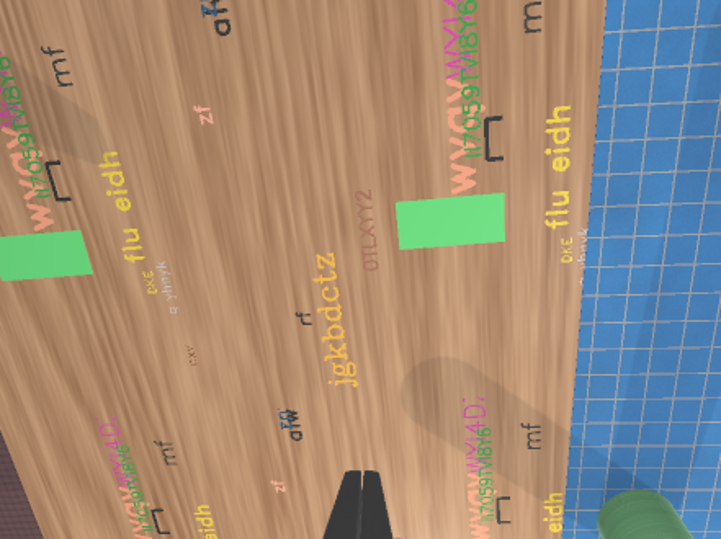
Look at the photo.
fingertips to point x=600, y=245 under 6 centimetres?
No.
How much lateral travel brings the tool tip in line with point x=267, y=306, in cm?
The side-to-side move that centers the gripper on point x=267, y=306 is 4.6 centimetres left.
